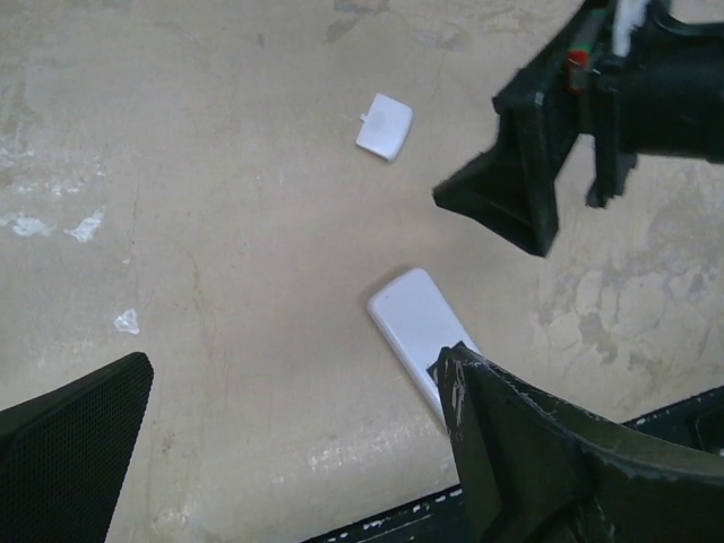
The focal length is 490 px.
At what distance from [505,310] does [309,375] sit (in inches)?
6.70

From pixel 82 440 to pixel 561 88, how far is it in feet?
0.68

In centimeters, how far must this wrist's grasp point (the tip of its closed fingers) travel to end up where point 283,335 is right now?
20.8

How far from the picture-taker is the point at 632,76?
0.21 m

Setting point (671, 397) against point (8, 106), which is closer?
point (8, 106)

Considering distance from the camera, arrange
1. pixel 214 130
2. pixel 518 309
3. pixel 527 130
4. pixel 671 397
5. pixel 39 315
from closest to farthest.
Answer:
pixel 527 130 → pixel 39 315 → pixel 214 130 → pixel 518 309 → pixel 671 397

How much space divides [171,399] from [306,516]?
126 millimetres

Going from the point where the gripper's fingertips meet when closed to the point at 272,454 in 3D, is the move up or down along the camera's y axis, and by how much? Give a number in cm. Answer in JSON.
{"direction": "down", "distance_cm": 10.4}

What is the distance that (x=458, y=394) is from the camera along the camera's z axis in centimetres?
13.2

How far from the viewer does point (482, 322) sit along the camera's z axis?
0.40m

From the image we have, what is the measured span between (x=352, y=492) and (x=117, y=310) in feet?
0.69

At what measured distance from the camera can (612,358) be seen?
17.09 inches

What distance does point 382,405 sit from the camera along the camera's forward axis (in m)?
0.37

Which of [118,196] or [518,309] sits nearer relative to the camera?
[118,196]

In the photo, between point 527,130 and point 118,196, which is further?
point 118,196

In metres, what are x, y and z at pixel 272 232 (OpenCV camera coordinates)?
(-0.067, -0.029, 0.356)

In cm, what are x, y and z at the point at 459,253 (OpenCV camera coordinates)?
(7.8, -1.4, 40.0)

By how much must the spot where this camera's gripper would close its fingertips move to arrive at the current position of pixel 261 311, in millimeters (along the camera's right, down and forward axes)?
(-54, 3, 200)

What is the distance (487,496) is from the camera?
112 millimetres

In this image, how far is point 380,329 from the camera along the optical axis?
1.192ft

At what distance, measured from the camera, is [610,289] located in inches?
17.38

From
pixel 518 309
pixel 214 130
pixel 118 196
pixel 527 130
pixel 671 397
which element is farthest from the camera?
pixel 671 397

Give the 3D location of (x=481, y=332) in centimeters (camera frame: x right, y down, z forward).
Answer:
(9.5, 4.9, 39.8)

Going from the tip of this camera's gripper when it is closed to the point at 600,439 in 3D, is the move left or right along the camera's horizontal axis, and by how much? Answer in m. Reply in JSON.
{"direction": "right", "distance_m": 0.058}

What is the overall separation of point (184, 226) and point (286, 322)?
0.329 feet

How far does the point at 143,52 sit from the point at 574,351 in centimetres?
41.5

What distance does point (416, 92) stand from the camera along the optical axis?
40.6 centimetres
